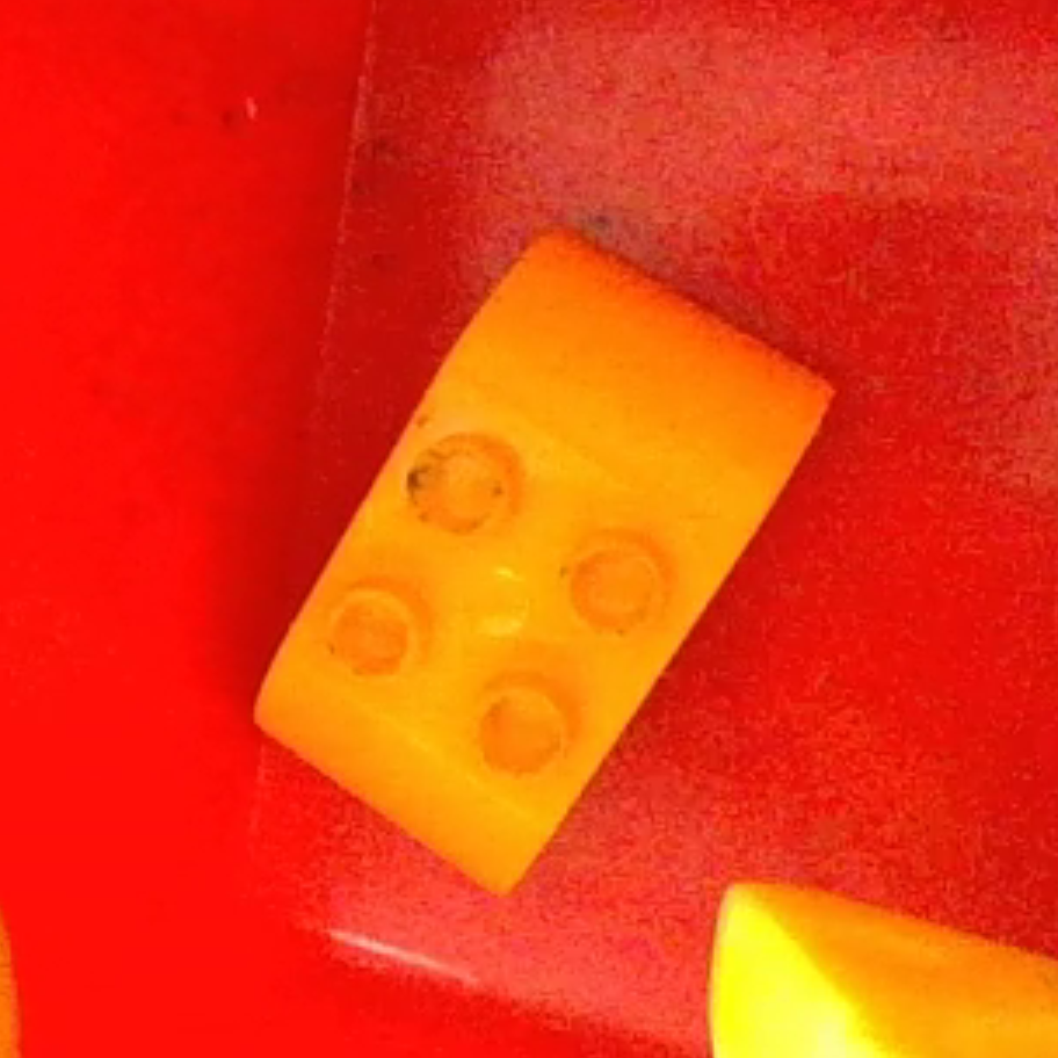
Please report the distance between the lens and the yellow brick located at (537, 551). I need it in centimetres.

~12.2 centimetres.

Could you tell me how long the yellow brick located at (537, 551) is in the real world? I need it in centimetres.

~5.5 centimetres.

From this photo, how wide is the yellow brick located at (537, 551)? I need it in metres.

~0.030 metres.

